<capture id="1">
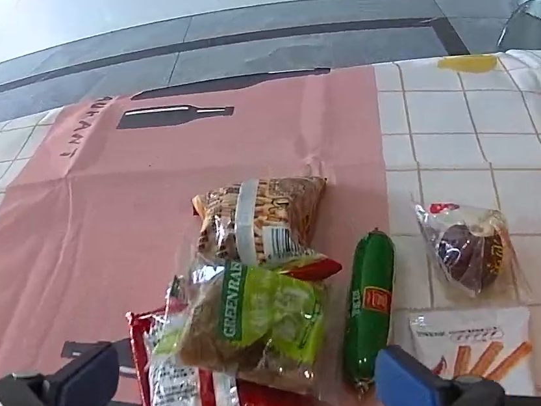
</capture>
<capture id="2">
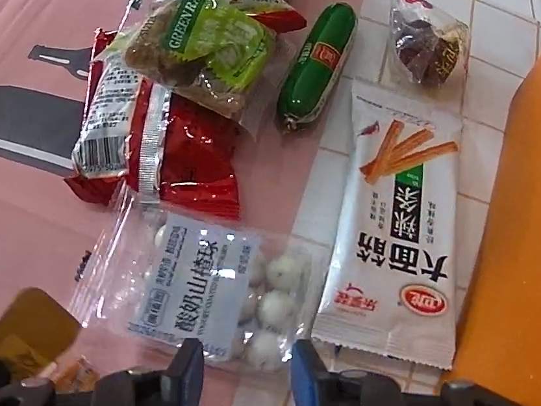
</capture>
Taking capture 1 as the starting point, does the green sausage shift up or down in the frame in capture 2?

up

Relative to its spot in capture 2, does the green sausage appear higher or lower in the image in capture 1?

lower

